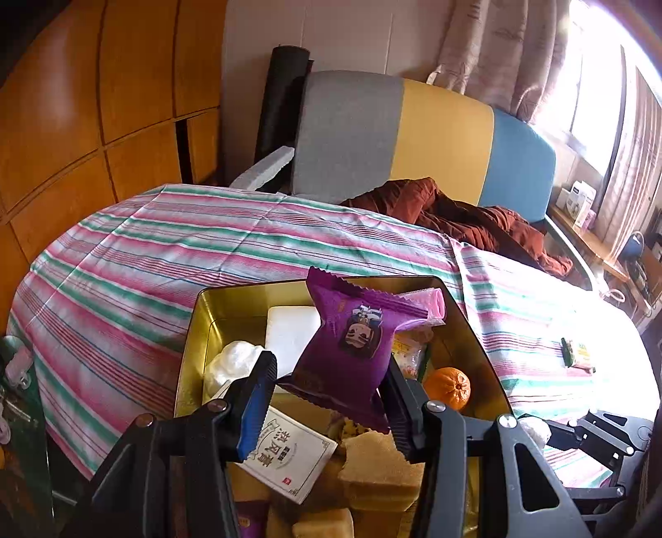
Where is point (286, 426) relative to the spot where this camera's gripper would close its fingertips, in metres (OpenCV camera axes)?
(-0.026, 0.059, 0.024)

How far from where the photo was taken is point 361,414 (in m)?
0.088

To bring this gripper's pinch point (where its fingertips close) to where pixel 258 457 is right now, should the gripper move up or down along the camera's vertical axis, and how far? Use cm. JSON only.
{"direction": "down", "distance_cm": 7.5}

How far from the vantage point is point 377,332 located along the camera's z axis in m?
0.091

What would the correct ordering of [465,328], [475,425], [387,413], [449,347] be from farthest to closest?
[449,347] → [465,328] → [387,413] → [475,425]

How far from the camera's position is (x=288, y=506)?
14.7cm

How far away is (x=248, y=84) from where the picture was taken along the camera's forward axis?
3.001ft

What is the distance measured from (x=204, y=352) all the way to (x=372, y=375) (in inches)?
8.01

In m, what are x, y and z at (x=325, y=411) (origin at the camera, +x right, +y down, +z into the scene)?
(0.000, 0.112, 0.214)

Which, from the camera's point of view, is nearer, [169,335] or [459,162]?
[169,335]

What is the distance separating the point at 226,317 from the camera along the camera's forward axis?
10.75 inches

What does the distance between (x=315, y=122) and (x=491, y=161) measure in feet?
2.292

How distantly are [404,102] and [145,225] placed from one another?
0.910m

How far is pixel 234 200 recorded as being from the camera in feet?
1.612

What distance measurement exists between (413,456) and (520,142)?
1.166 m

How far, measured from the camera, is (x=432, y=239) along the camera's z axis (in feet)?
1.444

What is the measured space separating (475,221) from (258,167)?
0.631 metres

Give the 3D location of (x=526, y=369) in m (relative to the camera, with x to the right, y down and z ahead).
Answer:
(0.271, 0.108, 0.250)

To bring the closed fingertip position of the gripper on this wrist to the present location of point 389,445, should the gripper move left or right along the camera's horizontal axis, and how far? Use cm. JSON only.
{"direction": "right", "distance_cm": 3.9}

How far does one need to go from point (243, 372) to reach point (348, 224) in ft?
1.071

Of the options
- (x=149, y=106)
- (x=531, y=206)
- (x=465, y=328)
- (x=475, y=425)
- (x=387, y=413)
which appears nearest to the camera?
(x=475, y=425)

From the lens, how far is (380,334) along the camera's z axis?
0.300ft

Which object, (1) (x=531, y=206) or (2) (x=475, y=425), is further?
(1) (x=531, y=206)

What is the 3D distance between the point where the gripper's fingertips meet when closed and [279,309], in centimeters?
15.1

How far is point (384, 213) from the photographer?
547 mm

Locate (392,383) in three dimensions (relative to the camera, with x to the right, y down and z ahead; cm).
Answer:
(2.5, 3.4, 8.7)

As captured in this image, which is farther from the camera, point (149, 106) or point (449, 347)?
point (149, 106)
